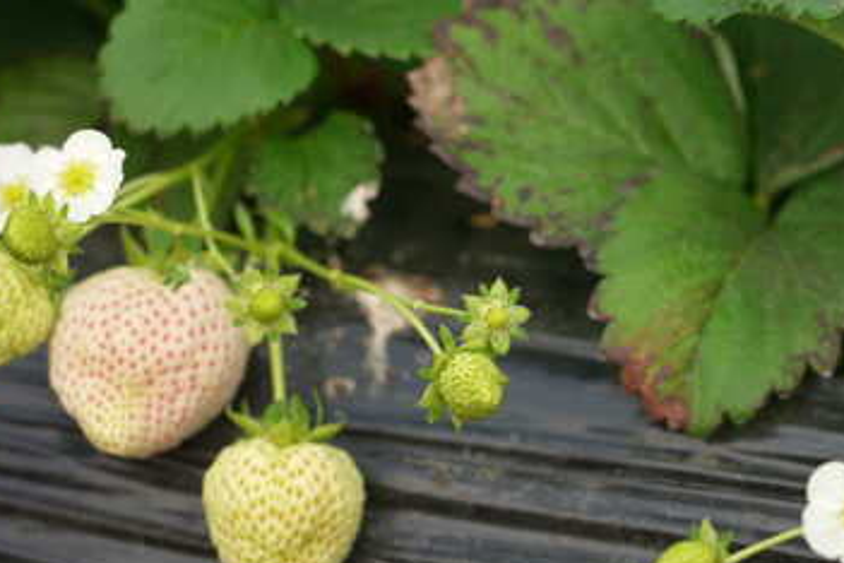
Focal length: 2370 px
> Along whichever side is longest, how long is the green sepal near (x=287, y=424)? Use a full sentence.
The overall length of the green sepal near (x=287, y=424) works out to 26 millimetres.
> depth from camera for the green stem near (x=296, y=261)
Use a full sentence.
The camera's distance to the green stem near (x=296, y=261) comes out to 552 millimetres.
